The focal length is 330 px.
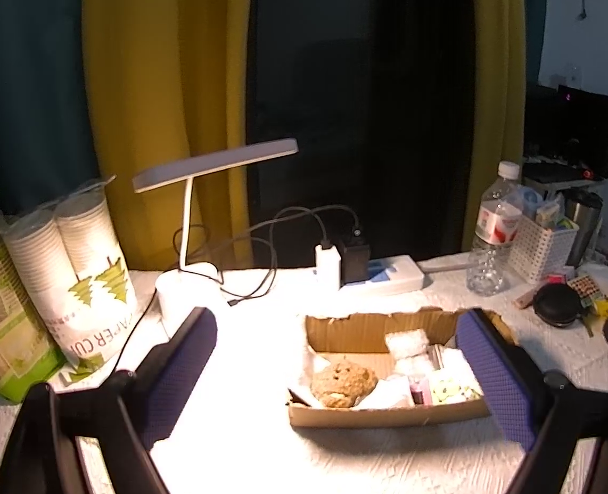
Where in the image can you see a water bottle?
(494, 226)

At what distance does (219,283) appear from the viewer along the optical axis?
18.06 inches

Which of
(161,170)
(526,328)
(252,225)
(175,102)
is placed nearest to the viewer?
(161,170)

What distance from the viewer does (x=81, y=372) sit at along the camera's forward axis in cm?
34.6

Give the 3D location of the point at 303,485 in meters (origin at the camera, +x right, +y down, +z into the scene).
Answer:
(-0.006, 0.236, 0.260)

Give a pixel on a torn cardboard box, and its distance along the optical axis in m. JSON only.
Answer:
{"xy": [364, 415], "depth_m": 0.283}

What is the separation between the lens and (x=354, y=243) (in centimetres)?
48.0

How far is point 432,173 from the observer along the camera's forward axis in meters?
1.044

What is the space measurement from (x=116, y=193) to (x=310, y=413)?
1.534 feet

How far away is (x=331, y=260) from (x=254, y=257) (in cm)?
31.6

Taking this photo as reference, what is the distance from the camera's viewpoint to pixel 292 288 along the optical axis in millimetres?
538

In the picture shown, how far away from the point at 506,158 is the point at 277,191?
0.806m

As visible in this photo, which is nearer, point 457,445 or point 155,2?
point 457,445

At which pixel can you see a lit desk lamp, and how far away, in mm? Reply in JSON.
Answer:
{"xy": [215, 164], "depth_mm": 249}

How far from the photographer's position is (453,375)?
30.0 cm

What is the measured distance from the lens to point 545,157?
4.543 feet

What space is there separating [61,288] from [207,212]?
0.364 meters

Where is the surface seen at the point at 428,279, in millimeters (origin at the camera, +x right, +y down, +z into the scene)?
(219, 60, 548)

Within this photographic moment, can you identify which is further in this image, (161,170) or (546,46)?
(546,46)

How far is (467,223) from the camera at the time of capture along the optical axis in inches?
41.43
